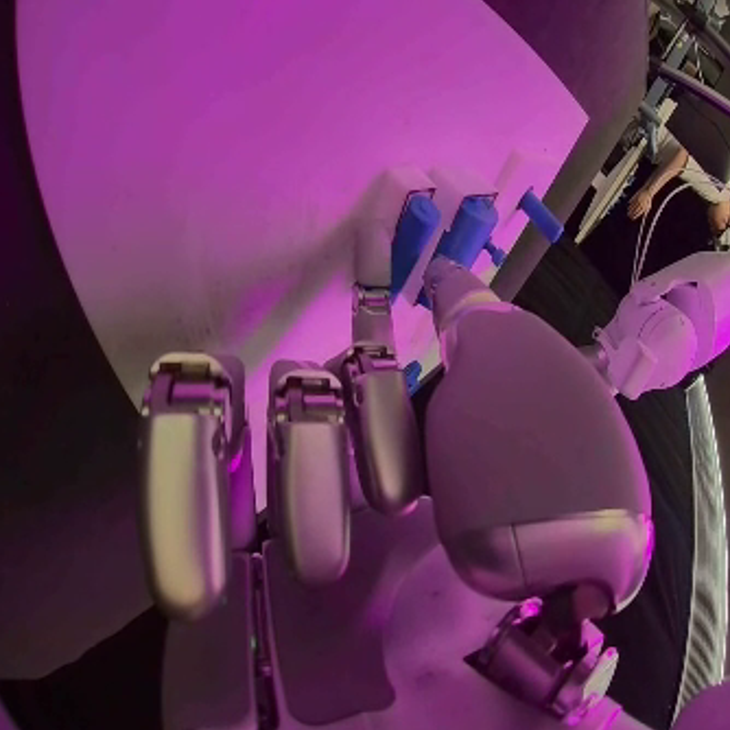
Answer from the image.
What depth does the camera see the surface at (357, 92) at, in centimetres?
Roughly 7.8 cm.

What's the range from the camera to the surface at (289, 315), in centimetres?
Roughly 13.4 cm.

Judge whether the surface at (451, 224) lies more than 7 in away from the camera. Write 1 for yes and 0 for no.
0

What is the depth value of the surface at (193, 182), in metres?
Roughly 0.067 m.

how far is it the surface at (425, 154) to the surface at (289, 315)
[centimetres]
Roughly 8.5 cm.

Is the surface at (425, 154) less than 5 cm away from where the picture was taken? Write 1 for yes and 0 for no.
0

